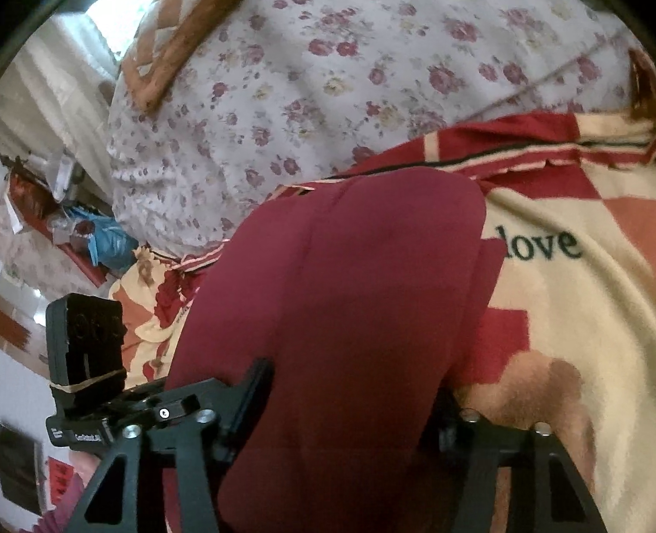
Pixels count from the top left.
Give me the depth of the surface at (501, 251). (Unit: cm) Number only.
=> 12.5
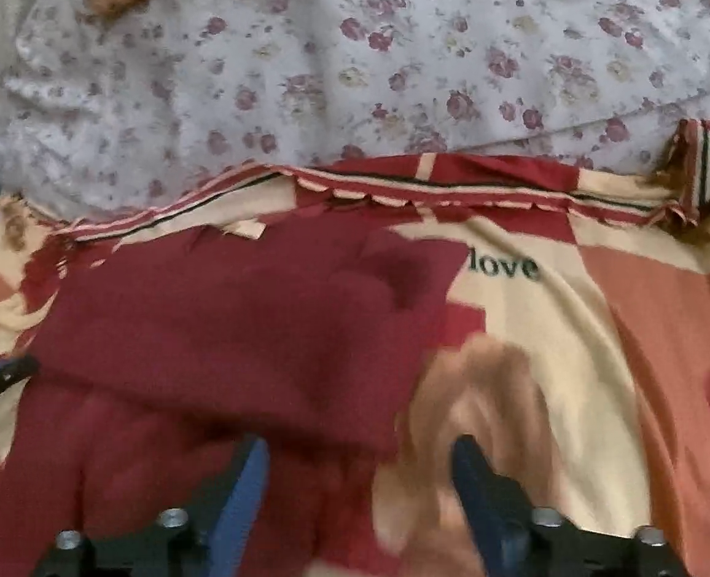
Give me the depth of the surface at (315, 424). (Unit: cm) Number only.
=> 15.3
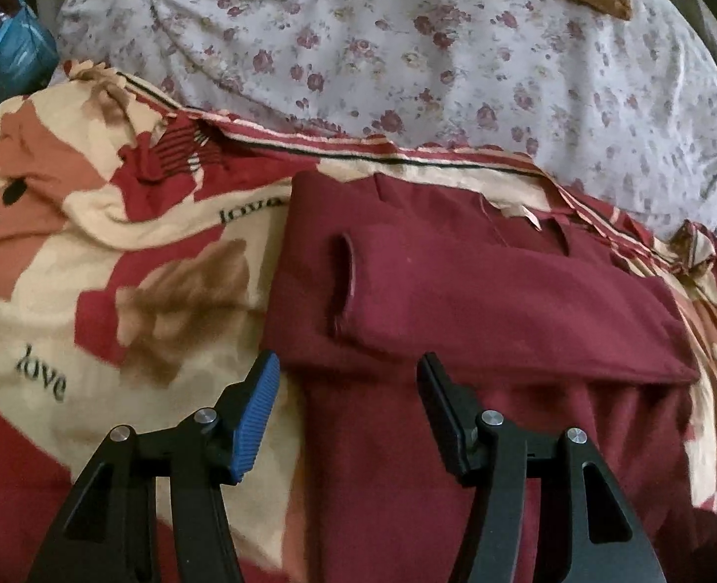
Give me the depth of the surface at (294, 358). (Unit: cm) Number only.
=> 13.1
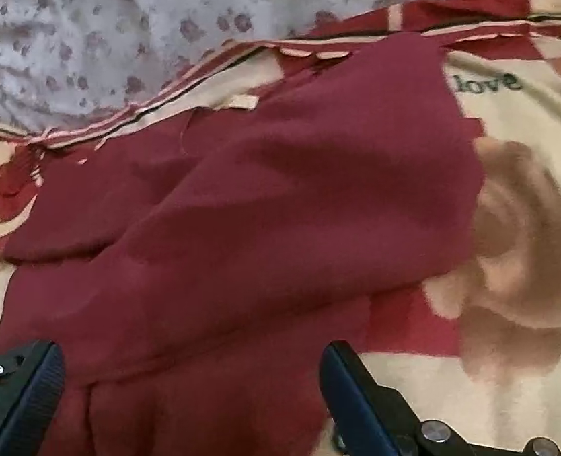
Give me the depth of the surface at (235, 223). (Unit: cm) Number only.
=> 21.5
